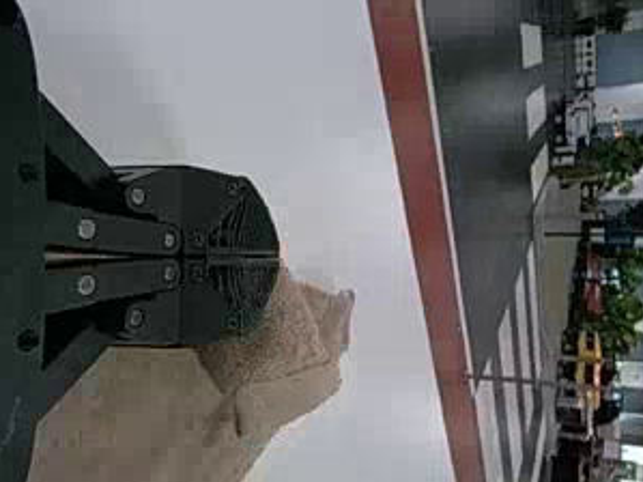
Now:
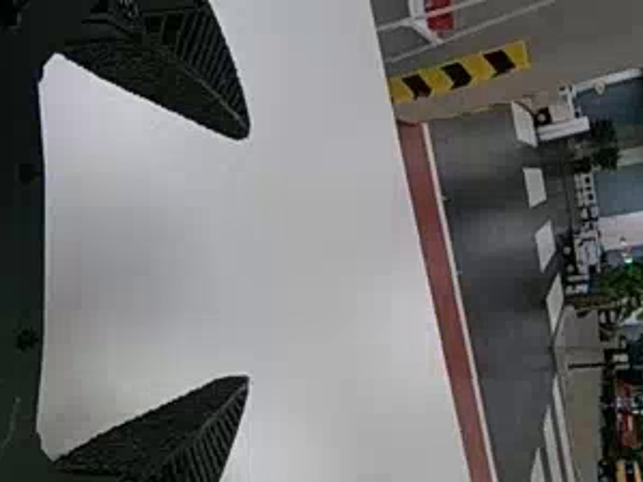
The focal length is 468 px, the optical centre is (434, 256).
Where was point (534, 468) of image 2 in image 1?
[502, 322]
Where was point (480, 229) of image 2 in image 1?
[467, 90]
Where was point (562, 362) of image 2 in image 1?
[539, 231]
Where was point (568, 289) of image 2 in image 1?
[554, 160]
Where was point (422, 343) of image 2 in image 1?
[374, 152]
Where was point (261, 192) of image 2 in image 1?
out of view
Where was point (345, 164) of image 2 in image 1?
out of view
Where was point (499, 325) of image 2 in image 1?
[480, 190]
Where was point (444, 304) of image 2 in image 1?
[424, 162]
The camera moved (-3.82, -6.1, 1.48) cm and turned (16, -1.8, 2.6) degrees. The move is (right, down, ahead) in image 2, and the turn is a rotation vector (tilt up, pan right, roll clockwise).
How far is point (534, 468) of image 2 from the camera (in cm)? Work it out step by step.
Same point in image 1: (502, 322)
Lens distortion: small
With the camera's turn undone = (502, 322) rotated by (-16, 1.8, -2.6) degrees = (530, 461)
Shift in y = 461 - 468 = -7 px, too small to triangulate
Depth by eye ≈ 446.9 cm
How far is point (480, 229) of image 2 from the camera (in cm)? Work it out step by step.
Same point in image 1: (467, 90)
Lens distortion: small
With the camera's turn undone = (467, 90) rotated by (-16, 1.8, -2.6) degrees = (475, 225)
Shift in x = 475 - 480 = -5 px, too small to triangulate
Depth by eye ≈ 398.9 cm
